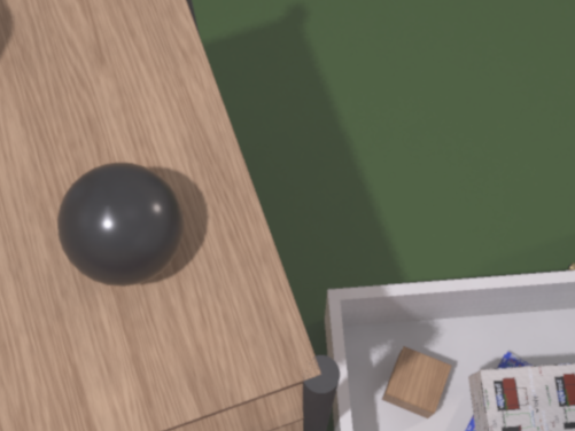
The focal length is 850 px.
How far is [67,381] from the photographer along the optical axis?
465 mm

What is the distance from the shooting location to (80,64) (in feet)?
1.738

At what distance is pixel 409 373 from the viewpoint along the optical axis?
2.625ft

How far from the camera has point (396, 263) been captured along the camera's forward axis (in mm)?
889

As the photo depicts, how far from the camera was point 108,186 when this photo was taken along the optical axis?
43.2 centimetres

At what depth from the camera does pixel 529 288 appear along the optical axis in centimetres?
76.7

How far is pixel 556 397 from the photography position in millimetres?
720

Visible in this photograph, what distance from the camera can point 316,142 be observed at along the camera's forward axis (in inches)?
36.86
